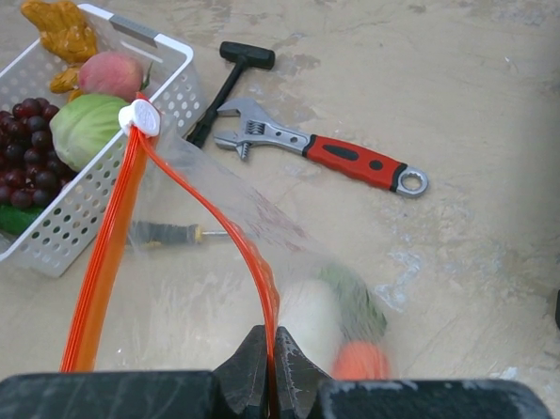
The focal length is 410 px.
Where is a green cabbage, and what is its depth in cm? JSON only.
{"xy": [85, 124], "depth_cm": 41.4}
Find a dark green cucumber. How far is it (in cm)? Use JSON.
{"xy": [7, 218], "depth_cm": 43.8}
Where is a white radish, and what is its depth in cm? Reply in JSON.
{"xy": [309, 317], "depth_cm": 32.8}
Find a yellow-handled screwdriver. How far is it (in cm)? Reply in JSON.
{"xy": [156, 235], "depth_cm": 43.3}
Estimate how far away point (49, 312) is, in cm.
43.2
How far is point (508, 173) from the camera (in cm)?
40.9
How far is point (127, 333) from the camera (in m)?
0.404
